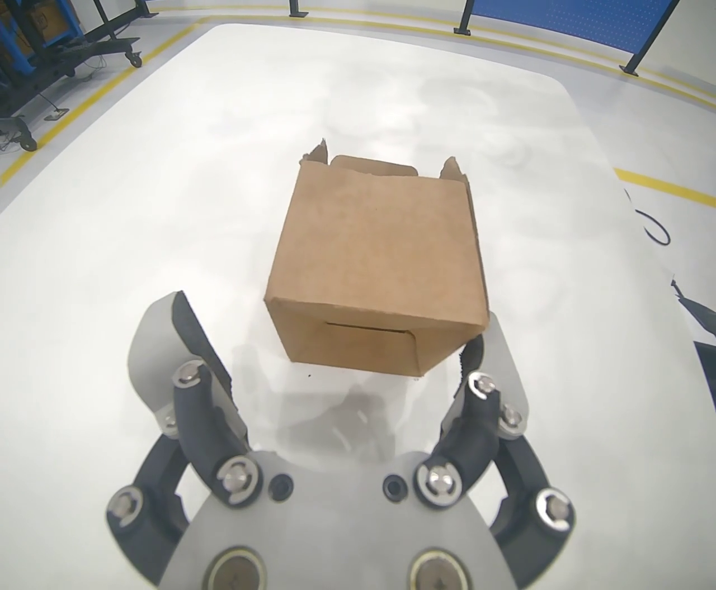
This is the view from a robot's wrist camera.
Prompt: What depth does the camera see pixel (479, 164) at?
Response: About 272 millimeters

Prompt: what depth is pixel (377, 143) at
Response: About 277 millimeters

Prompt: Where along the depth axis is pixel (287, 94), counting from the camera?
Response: About 317 millimeters

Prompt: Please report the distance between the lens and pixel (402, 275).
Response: About 100 millimeters

